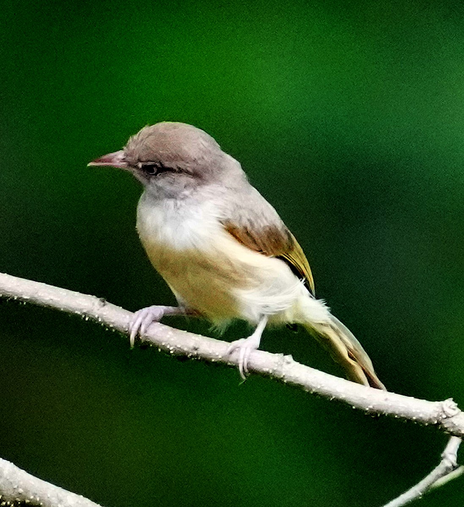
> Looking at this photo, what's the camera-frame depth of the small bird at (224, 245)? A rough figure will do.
37 cm.
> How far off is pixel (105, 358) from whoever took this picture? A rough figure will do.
47 cm.
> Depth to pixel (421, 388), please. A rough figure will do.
45 cm.
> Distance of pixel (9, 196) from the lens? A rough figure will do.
46 cm.
